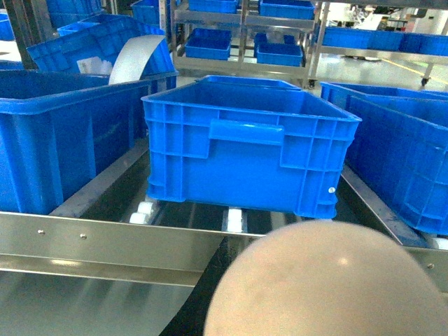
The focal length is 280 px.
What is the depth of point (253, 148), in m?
0.406
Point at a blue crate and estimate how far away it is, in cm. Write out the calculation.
Position in the image: (268, 150)
Endpoints: (149, 133), (344, 155)
Size in pixels = √((344 - 149)² + (155 - 133)²) = 196 px
Actual size ≈ 28.8 cm
Depth = focal length · actual size / size in pixels = 280 · 28.8 / 196 = 41.1 cm
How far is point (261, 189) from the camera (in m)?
0.436
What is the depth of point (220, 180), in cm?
42.9
